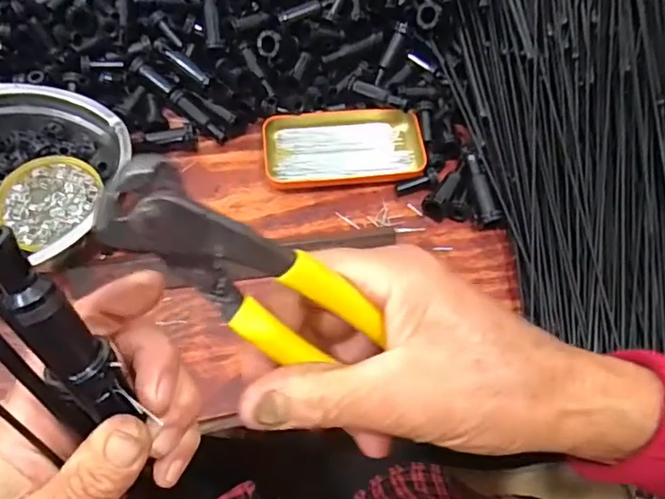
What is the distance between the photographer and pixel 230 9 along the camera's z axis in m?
0.582

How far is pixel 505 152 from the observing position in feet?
1.679

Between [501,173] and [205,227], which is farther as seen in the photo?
[501,173]

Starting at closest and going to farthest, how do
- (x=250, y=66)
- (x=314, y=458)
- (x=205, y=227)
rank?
(x=205, y=227) → (x=250, y=66) → (x=314, y=458)

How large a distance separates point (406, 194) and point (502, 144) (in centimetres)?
9.6

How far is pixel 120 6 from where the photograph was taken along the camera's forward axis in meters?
0.564

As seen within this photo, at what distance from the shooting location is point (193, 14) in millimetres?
559

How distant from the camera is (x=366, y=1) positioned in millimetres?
583

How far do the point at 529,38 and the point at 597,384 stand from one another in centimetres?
43.7

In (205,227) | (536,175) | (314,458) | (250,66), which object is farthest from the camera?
(314,458)

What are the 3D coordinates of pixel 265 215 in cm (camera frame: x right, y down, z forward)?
(-5.9, -3.1, 50.9)

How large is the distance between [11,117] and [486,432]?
48.8cm

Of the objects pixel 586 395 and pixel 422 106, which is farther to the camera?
pixel 422 106

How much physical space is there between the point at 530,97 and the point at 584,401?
392 millimetres

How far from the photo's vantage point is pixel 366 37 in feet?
1.900

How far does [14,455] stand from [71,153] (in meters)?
0.339

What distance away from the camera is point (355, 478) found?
2.300 feet

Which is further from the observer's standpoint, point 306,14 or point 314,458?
point 314,458

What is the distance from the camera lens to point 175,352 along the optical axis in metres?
0.237

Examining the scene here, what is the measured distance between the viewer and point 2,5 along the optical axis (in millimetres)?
538

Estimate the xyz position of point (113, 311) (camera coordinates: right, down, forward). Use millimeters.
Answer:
(-85, 24, 221)

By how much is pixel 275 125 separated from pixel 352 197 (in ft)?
0.338

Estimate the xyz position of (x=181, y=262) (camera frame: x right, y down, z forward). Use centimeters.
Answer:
(-4.9, 0.4, 18.7)
